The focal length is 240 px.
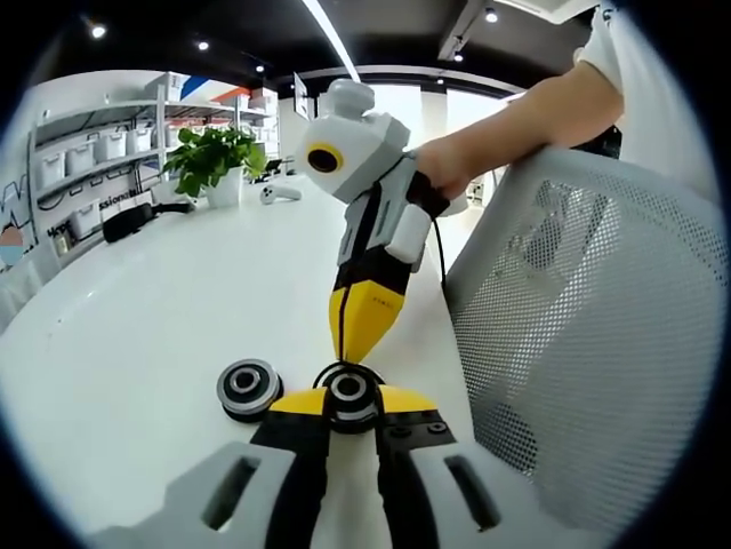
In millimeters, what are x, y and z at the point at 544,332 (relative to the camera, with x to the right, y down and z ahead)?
(144, 42, 145)

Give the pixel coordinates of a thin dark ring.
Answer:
(343, 366)

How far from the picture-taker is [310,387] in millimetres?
147

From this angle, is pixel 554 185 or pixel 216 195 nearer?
pixel 554 185

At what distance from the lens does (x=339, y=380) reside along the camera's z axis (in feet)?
0.428

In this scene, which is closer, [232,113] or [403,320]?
[403,320]

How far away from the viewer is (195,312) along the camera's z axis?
0.211 meters

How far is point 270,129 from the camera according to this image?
148.15 inches

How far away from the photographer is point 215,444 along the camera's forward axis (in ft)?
0.326

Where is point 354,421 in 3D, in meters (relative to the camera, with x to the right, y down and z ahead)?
(-0.003, 0.076, 0.112)

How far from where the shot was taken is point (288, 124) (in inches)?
179.76

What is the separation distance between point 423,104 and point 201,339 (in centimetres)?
608.1

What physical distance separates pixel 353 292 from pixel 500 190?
0.653 feet

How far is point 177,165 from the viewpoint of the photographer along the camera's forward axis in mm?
535

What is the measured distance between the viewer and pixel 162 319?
0.195 meters

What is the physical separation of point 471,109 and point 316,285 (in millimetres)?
6281

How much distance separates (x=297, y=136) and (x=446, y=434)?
19.146 feet

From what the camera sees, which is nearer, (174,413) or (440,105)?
(174,413)
